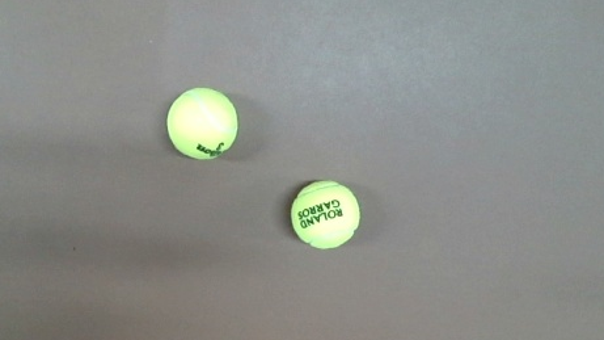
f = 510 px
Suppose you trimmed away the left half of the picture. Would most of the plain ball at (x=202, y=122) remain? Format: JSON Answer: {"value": "no"}
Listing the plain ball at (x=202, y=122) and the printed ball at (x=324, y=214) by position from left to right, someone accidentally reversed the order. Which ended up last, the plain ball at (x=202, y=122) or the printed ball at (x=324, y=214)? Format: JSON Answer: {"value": "the plain ball"}
